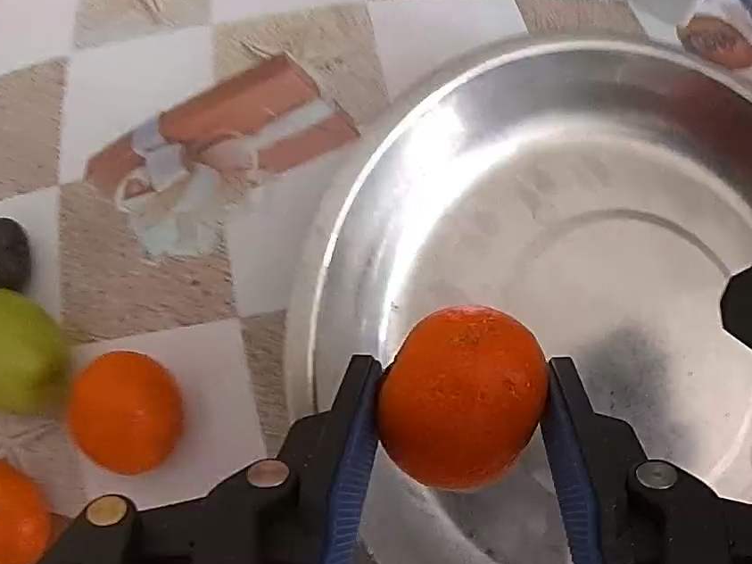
### Moving sideways, through which edge could the steel bowl seen at x=623, y=132 leave the frame after the shorter trip: left or right?
right

### Moving the steel bowl seen at x=623, y=132 away from the photo's centre by pulling: which side is the puller on, left or right?
right

